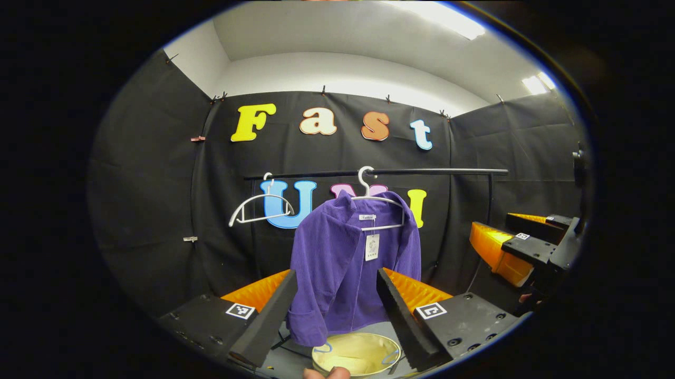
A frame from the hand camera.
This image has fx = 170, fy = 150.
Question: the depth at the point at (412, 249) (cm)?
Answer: 49.5 cm

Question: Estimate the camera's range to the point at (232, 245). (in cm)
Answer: 89.4 cm

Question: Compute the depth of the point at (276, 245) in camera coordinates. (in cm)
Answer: 94.3 cm

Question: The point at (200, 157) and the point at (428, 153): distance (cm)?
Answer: 158.5 cm

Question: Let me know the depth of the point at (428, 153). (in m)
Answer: 1.066 m

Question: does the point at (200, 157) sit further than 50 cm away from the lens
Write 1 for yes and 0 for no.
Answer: 1

